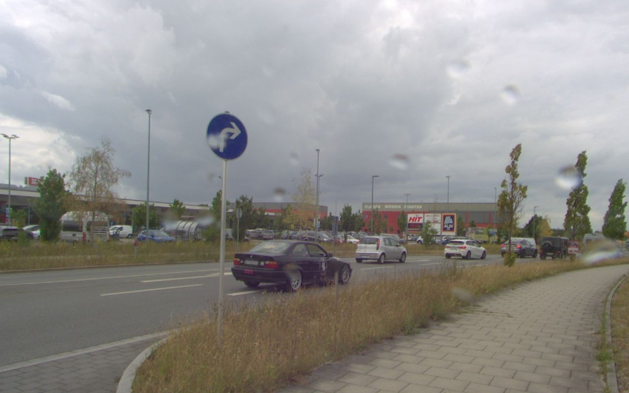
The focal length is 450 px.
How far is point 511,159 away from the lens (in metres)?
20.0

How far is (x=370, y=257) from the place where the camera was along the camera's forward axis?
77.6ft

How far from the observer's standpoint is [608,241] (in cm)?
4454

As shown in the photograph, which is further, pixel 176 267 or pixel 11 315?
pixel 176 267

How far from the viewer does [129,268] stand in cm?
1765

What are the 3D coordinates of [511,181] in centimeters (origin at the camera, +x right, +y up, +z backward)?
(889, 66, -2014)

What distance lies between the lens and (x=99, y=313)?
827cm

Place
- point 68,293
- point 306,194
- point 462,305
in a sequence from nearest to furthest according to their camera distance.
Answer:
point 462,305 → point 68,293 → point 306,194

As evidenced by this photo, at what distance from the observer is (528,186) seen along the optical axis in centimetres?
2015

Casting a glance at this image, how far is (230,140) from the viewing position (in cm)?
597

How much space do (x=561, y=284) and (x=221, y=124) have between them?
14.1m

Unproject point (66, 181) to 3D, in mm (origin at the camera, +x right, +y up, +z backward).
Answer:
(-13314, 758, -24555)

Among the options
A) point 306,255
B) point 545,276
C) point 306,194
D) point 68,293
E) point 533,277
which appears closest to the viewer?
point 68,293

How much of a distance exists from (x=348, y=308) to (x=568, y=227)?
85.4 feet

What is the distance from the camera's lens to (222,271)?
16883mm

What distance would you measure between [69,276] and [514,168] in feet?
59.3

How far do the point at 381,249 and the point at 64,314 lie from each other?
17.7 metres

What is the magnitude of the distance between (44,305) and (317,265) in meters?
6.70

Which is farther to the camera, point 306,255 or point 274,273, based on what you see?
point 306,255

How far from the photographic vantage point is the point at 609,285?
15084mm

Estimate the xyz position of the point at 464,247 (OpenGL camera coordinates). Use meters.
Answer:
(10.88, -3.57, -32.15)

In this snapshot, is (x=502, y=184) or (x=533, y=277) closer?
(x=533, y=277)

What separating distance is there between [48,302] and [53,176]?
78.5 ft
